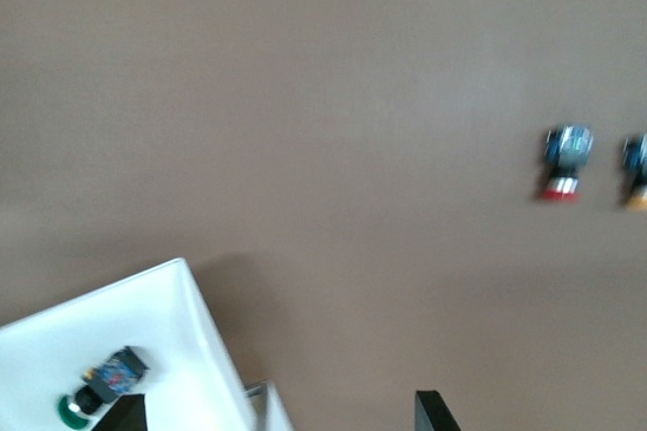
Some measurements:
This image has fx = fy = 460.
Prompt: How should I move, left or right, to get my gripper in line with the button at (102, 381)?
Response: Left.

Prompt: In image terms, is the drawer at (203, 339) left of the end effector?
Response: Yes.

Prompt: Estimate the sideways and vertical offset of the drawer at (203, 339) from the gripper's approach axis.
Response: Left 0.081m / down 0.059m.

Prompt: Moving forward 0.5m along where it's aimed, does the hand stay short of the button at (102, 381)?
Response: No.

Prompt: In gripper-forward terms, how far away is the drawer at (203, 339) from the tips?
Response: 0.230m.

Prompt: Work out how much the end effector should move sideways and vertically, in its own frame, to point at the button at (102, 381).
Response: Left 0.177m / down 0.103m.

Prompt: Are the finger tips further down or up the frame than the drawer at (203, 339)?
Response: Down.

